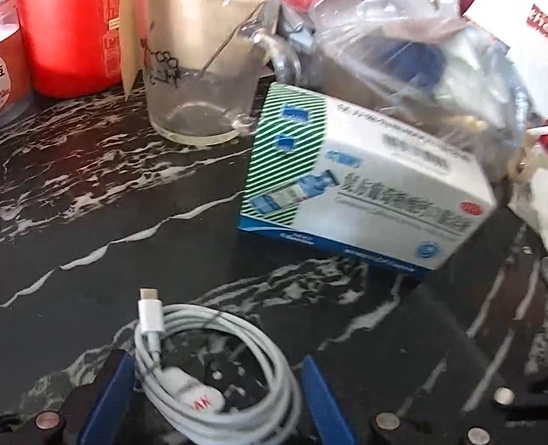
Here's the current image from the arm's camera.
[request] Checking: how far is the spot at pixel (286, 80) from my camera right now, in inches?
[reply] approximately 7.2 inches
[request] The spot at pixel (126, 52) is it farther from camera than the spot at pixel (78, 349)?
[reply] yes
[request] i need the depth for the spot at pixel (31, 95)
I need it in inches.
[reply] approximately 10.0 inches
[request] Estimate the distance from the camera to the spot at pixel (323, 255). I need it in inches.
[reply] approximately 8.3 inches
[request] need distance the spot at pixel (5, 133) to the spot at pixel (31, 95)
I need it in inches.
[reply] approximately 2.2 inches
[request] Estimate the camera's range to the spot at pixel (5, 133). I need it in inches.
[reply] approximately 8.9 inches
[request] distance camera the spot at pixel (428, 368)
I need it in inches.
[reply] approximately 6.9 inches
